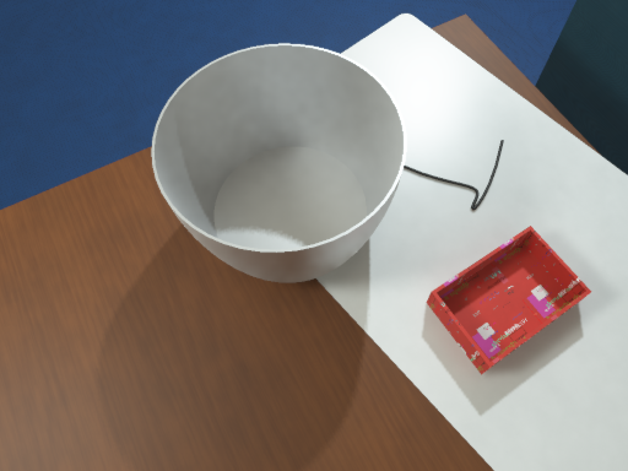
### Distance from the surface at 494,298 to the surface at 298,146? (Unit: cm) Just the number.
30

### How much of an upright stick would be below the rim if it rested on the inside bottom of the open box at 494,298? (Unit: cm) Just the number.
3

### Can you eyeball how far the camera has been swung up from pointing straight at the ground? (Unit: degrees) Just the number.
26

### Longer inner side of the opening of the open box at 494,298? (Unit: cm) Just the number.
13

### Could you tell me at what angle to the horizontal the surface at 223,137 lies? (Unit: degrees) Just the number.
76

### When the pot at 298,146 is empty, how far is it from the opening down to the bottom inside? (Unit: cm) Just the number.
14

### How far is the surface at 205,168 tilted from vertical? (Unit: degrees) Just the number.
15

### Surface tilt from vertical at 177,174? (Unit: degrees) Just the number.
9

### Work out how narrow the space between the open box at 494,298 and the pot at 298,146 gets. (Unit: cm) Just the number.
8

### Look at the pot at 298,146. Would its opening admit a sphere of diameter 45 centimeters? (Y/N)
N

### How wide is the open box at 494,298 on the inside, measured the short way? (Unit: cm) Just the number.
8

